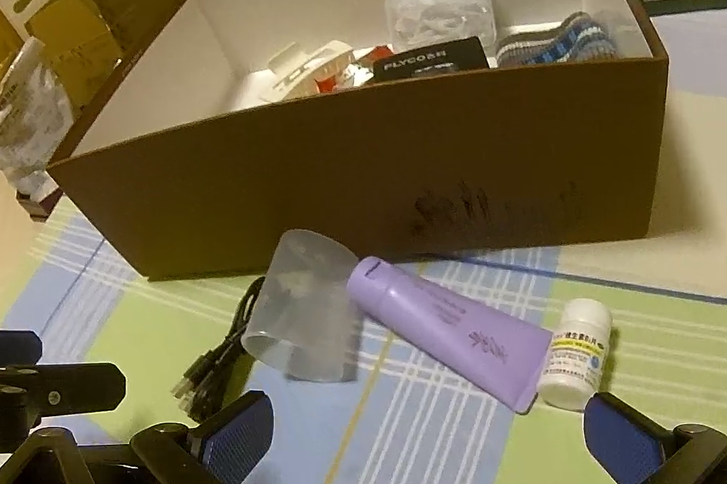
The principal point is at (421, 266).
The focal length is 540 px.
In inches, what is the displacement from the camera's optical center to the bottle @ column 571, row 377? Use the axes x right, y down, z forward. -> (2.4, 1.8, 8.7)
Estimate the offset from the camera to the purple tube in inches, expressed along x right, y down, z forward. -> (1.3, 1.5, 9.9)
